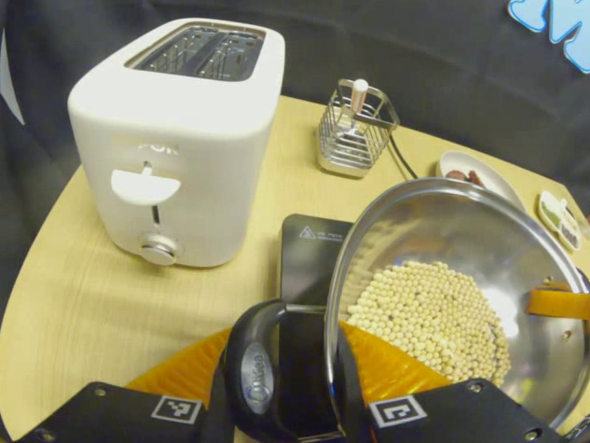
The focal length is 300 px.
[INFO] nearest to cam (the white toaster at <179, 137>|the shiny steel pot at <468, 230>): The white toaster
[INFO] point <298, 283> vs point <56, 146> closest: Point <298, 283>
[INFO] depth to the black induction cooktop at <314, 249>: 255 millimeters
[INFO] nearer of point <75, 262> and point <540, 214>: Point <75, 262>
